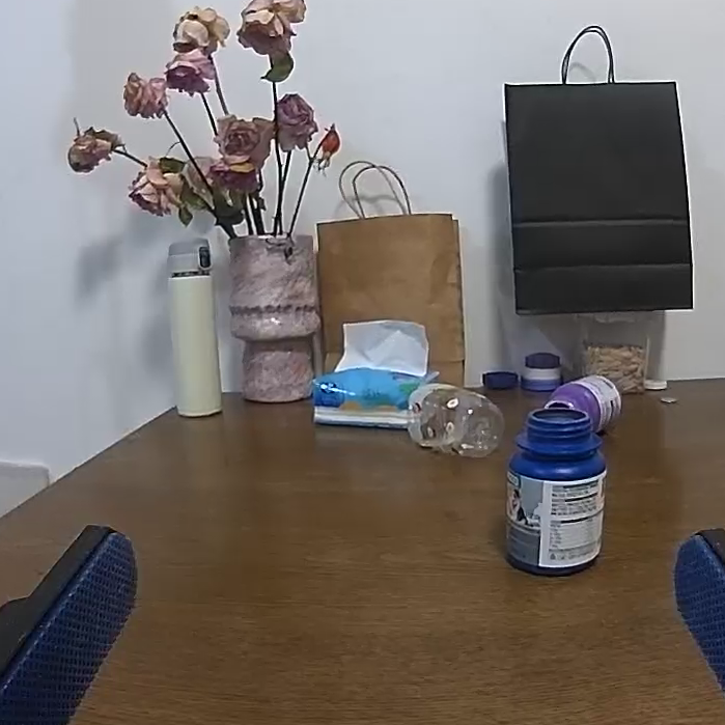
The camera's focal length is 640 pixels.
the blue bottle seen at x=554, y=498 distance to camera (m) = 0.370
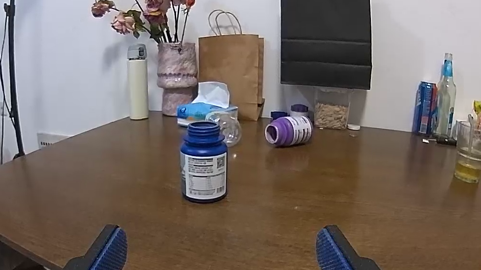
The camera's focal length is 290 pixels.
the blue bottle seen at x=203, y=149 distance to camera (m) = 0.367
